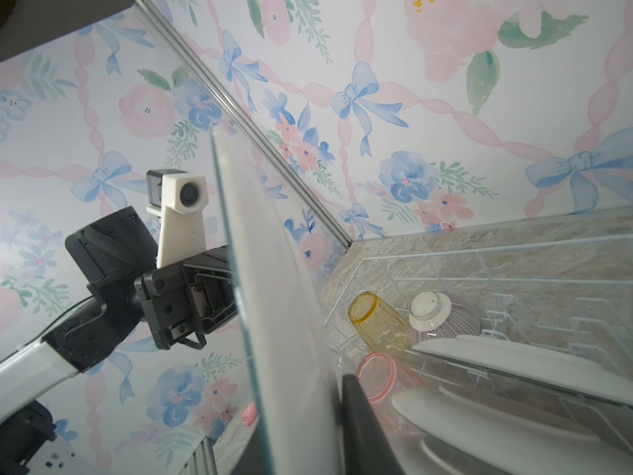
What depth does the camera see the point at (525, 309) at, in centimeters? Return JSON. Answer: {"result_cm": 38.5}
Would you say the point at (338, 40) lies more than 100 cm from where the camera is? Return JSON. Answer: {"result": false}
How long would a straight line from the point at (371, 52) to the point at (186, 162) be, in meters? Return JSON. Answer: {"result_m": 0.580}
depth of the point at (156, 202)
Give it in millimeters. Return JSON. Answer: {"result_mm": 241}
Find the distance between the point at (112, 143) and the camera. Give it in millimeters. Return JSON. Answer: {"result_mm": 700}
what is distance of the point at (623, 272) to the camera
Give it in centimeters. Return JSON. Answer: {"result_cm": 33.3}
